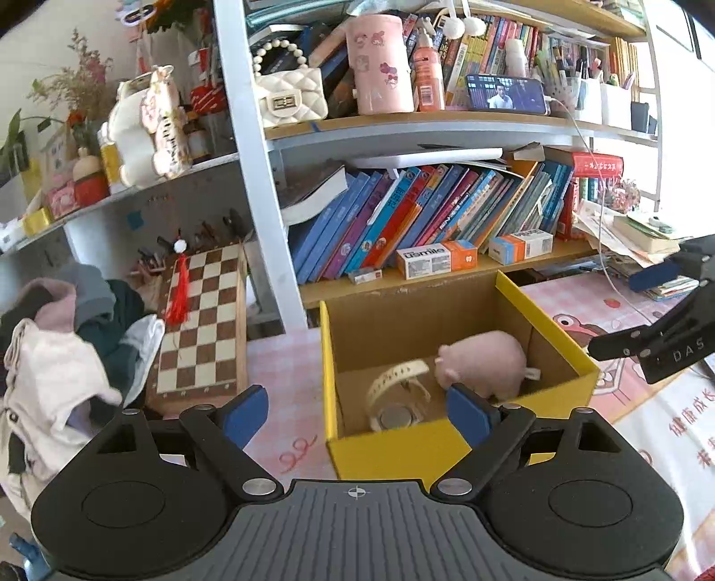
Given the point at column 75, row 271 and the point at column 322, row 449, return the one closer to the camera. the point at column 322, row 449
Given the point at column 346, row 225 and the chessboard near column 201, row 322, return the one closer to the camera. the chessboard near column 201, row 322
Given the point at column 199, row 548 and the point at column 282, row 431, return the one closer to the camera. the point at column 199, row 548
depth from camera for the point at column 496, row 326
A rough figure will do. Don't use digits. forty-three centimetres
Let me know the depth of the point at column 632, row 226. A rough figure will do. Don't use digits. forty-nine centimetres
